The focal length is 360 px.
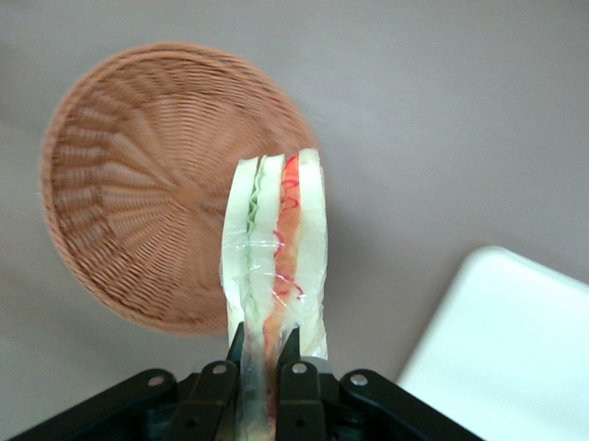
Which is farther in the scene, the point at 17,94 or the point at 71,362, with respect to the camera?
the point at 71,362

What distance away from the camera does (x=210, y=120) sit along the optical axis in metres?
0.38

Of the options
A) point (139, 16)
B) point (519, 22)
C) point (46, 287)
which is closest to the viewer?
point (519, 22)

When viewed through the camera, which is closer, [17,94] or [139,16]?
[139,16]

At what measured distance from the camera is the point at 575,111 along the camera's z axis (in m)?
0.36

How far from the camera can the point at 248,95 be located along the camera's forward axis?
1.140 ft

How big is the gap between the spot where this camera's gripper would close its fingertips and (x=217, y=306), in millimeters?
245

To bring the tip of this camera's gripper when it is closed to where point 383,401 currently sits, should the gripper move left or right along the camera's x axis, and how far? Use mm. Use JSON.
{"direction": "right", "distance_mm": 36}

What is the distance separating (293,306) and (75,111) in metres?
0.33

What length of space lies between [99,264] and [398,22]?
0.41m

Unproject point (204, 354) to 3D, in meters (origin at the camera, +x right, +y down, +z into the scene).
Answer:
(-0.116, 0.163, 0.448)

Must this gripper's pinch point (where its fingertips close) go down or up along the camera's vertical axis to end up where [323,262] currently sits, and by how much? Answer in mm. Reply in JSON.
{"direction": "up", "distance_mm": 37}

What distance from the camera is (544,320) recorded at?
40.5 cm

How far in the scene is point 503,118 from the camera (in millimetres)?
370

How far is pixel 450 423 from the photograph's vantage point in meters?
0.09

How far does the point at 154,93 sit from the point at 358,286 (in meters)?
0.31

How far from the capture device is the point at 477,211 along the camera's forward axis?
0.39m

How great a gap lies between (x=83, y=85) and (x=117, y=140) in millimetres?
65

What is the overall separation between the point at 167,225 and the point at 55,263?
0.532ft

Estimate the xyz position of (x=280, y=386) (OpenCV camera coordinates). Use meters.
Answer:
(-0.005, 0.048, 0.106)

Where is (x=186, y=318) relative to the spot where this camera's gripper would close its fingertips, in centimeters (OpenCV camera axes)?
(-10.9, 4.9, 22.6)

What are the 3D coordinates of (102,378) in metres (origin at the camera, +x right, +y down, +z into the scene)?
(-0.256, 0.203, 0.466)

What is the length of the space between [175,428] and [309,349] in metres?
0.07

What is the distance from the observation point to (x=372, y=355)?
0.43m

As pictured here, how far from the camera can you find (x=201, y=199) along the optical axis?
15.71 inches

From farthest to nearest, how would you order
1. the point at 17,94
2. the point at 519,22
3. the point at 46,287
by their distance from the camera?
the point at 46,287 > the point at 17,94 > the point at 519,22
